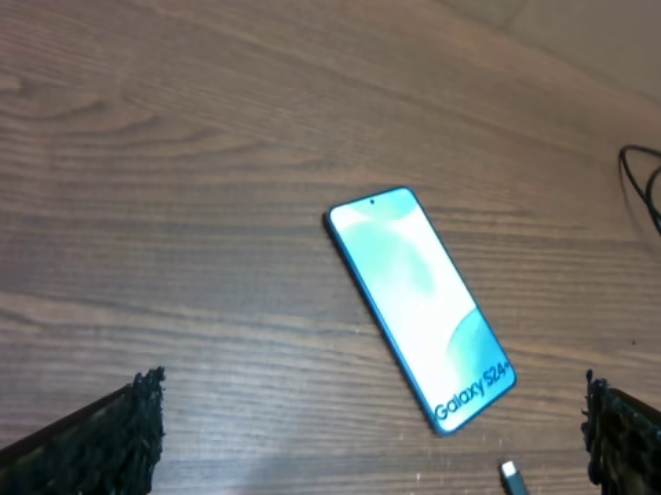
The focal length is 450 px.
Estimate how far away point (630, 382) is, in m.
0.362
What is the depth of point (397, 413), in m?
0.261
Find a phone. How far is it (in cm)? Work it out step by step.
Location: (452, 358)
Edge pixels: (366, 197), (480, 410)
Size in pixels = √((480 − 366)² + (410 − 197)²) = 242 px
Actual size ≈ 15.7 cm
Depth = focal length × actual size / size in pixels = 450 × 15.7 / 242 = 29.2 cm
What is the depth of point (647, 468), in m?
0.076
